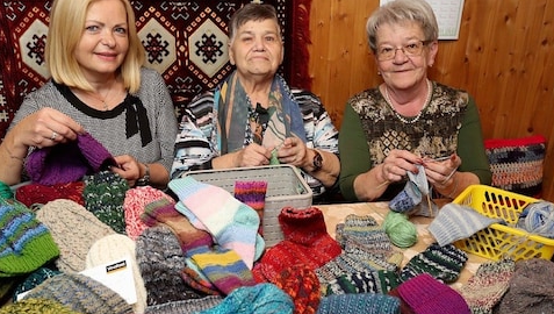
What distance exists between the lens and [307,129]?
1.79 metres

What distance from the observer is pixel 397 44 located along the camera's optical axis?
1.67 metres

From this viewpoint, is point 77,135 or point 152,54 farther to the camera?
point 152,54

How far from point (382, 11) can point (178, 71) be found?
933 millimetres

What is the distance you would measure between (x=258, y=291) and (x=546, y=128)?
89.5 inches

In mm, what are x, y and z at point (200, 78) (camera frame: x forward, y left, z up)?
(2133, 361, 367)

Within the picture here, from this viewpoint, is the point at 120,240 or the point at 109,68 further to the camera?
the point at 109,68

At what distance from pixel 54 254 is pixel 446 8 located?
2029mm

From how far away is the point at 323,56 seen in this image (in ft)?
7.26

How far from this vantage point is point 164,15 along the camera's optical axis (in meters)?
1.98

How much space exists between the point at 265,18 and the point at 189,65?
21.5 inches

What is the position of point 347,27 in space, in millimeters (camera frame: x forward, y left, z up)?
(2187, -330, 608)

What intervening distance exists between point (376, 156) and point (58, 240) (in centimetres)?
115

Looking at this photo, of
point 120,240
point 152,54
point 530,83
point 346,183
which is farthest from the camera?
point 530,83

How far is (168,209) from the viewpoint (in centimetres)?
105

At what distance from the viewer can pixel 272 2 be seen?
2.05 m

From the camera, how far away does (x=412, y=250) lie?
1124 millimetres

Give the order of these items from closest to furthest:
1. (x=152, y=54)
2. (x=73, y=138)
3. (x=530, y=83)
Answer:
(x=73, y=138)
(x=152, y=54)
(x=530, y=83)

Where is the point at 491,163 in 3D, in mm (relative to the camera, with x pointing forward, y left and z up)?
(2405, -1095, -34)

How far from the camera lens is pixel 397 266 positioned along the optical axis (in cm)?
101

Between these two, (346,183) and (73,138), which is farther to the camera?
(346,183)

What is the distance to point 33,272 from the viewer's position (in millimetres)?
902

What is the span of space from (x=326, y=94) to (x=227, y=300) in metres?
1.64
